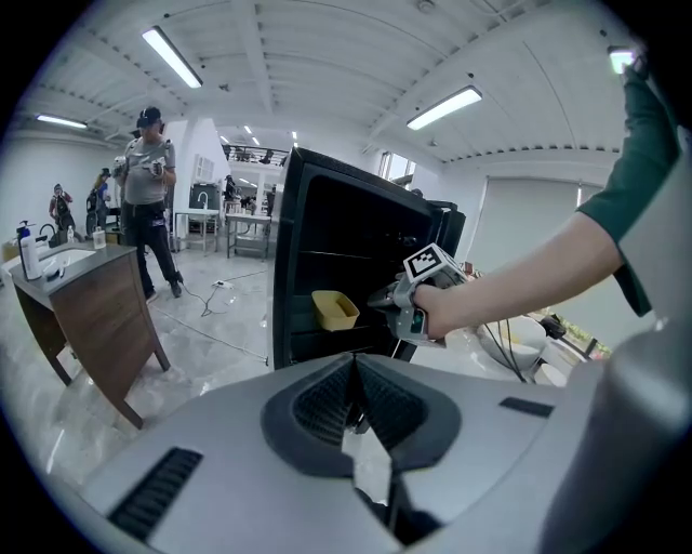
> Looking at this photo, what's the depth of the surface at column 255, row 218? (in m) Reply in plain English.
Its depth is about 2.46 meters.
> how far between the surface at column 202, row 333 and the surface at column 255, row 218
(in m) Reply in plain English.
My estimate is 2.11 meters.
> How far is the surface at column 447, row 181 from where the picture was taken? (in m) Reply in plain English.
Depth: 3.05 meters.
> in the picture how much farther away the surface at column 230, row 193 is than the surface at column 202, row 333
(in m) Reply in plain English.
2.10 meters.
> Estimate the real-world distance between the surface at column 433, row 185 and the surface at column 230, row 193. (in m) Reply in plain English.
4.80 meters
> By what amount is the surface at column 332, row 146 deeper than the surface at column 357, row 134? (in m) Reply in plain English.
Approximately 1.02 meters.
